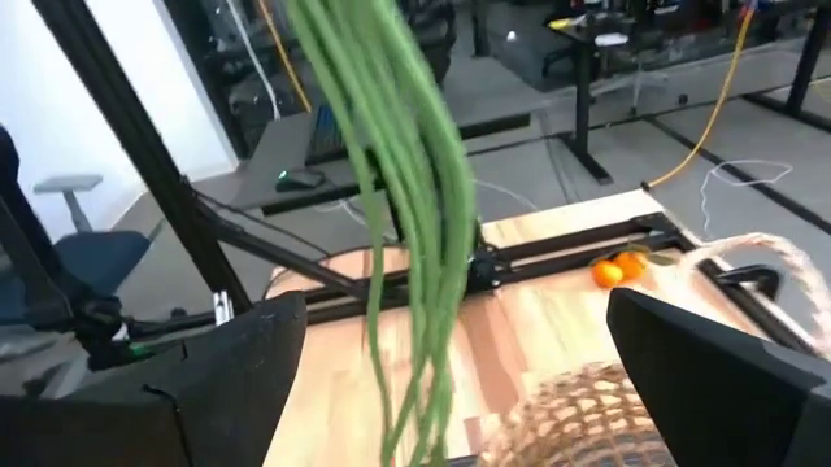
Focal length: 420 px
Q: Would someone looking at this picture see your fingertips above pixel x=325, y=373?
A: yes
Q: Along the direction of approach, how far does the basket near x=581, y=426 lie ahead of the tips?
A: 0.204 m
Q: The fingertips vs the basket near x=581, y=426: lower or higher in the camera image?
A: higher
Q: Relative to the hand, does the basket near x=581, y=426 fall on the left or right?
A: right
